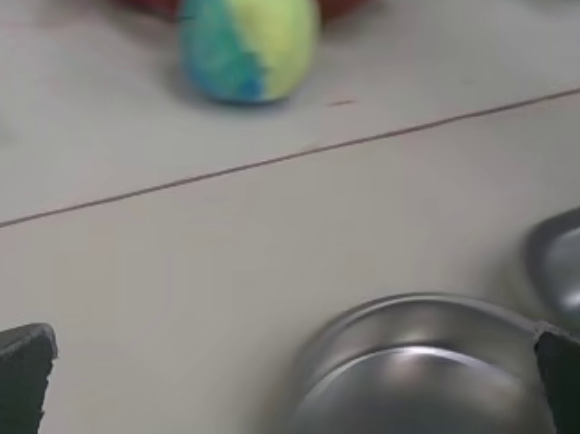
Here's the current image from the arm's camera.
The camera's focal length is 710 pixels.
depth order the surface at 570,420 vs the surface at 428,162 - farther ... the surface at 428,162
camera distance difference the surface at 166,83 vs the surface at 297,189 ... 58 mm
distance from camera to the surface at 153,180 ... 305 mm
sensor-to-surface at 575,375 distance ... 91 mm
viewer distance to the surface at 78,210 ... 282 mm
